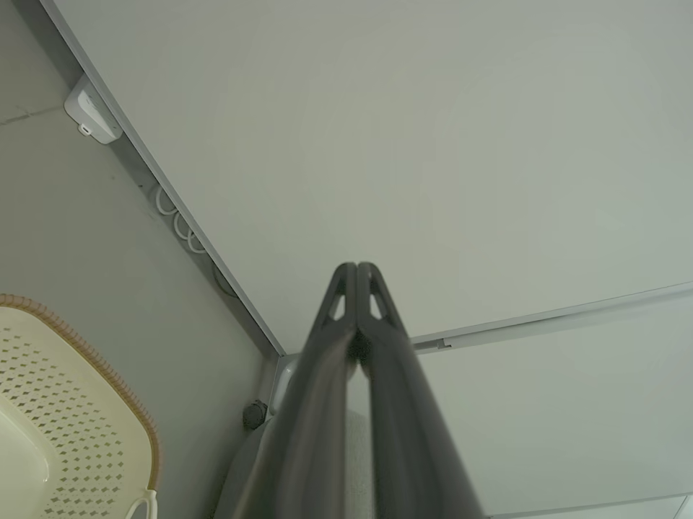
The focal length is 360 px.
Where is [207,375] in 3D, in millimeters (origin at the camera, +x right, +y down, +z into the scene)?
(-297, 248, 778)

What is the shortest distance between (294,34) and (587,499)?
1881mm

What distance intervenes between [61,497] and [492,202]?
76.5 centimetres

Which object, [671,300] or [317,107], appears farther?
[671,300]

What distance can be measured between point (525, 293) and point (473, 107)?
0.44 m

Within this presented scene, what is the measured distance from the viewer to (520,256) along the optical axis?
723mm

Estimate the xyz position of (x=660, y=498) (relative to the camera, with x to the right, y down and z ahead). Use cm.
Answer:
(123.5, 95.0, 129.4)

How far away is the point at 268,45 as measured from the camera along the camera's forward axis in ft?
1.74

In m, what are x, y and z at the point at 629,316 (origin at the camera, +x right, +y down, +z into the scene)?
(0.667, 0.137, 0.794)

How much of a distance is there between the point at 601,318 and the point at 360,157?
0.69m

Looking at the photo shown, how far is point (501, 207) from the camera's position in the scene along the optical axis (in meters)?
0.66

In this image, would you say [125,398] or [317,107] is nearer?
[125,398]

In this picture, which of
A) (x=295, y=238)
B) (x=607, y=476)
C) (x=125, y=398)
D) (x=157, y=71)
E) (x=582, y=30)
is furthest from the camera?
(x=607, y=476)

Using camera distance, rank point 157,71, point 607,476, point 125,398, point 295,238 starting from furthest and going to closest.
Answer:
point 607,476 → point 295,238 → point 157,71 → point 125,398

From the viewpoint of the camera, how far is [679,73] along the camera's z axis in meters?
0.49

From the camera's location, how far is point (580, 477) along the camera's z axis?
1.26 metres

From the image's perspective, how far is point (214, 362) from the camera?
0.81 metres

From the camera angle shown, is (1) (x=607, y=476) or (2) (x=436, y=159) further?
(1) (x=607, y=476)

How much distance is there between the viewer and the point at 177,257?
2.548 feet

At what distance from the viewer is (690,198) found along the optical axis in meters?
0.61

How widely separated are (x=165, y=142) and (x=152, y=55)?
14.2 centimetres

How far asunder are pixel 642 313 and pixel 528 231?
394mm

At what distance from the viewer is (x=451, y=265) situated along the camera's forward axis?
2.455 ft
